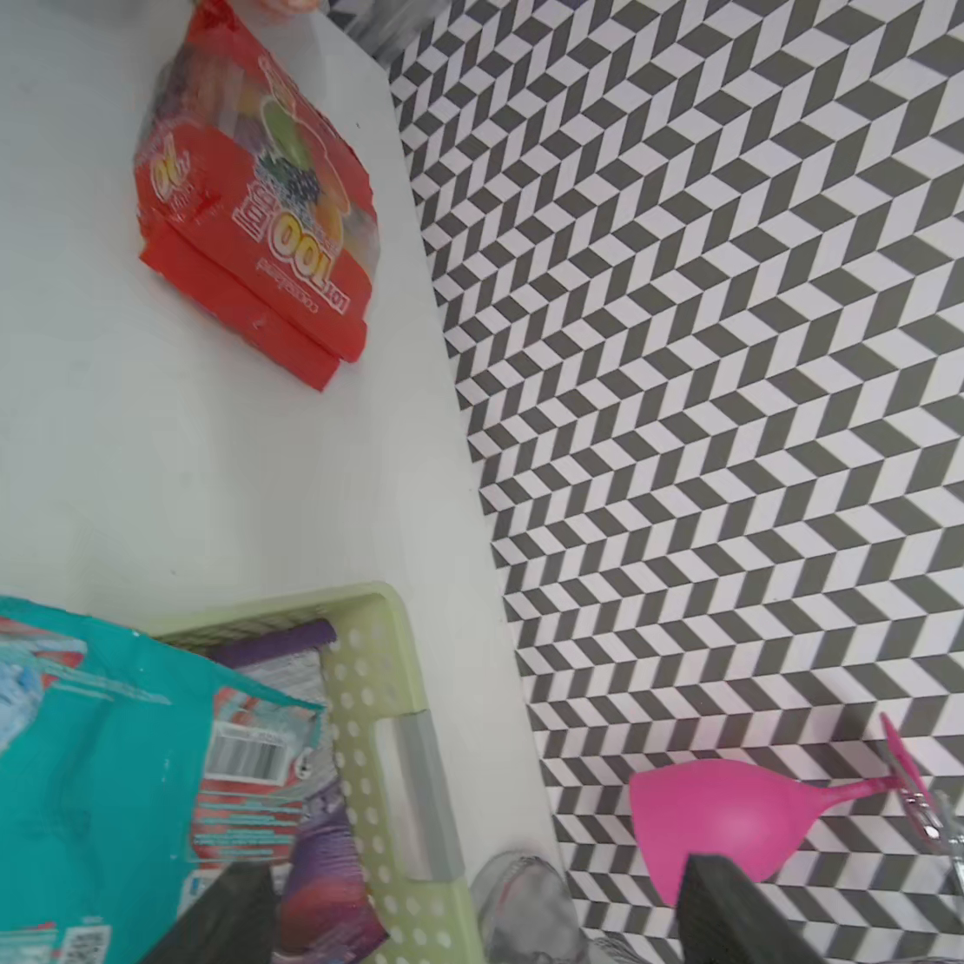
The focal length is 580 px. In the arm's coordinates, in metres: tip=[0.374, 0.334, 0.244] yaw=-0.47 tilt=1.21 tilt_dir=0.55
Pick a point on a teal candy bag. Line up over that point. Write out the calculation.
Teal candy bag: at (113, 765)
Spot straight below the gripper: (78, 865)
Offset right in the image ≈ 0.004 m
Offset up in the image ≈ 0.026 m
Image right, in the arm's axes = (cos(yaw), sin(yaw)) = (cos(-0.47), sin(-0.47)) = (0.892, -0.453)
Image up, in the arm's axes = (-sin(yaw), cos(yaw)) = (0.453, 0.892)
Move = offset right × image right + offset up × image up = 0.004 × (0.892, -0.453) + 0.026 × (0.453, 0.892) = (0.015, 0.021) m
Target = tip + move = (0.374, 0.334) + (0.015, 0.021) = (0.389, 0.355) m
Length of the move = √(0.015² + 0.021²) = 0.026 m
Already lined up (within 0.02 m)? 0.026 ≥ 0.02, so no
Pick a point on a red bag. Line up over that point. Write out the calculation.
Red bag: at (257, 211)
Spot straight below the gripper: (78, 865)
Offset right in the image ≈ 0.020 m
Offset up in the image ≈ 0.298 m
Image right, in the arm's axes = (cos(yaw), sin(yaw)) = (cos(-0.47), sin(-0.47)) = (0.892, -0.453)
Image up, in the arm's axes = (-sin(yaw), cos(yaw)) = (0.453, 0.892)
Move = offset right × image right + offset up × image up = 0.020 × (0.892, -0.453) + 0.298 × (0.453, 0.892) = (0.153, 0.257) m
Target = tip + move = (0.374, 0.334) + (0.153, 0.257) = (0.527, 0.591) m
Length of the move = √(0.153² + 0.257²) = 0.299 m
Already lined up (within 0.02 m)? 0.299 ≥ 0.02, so no
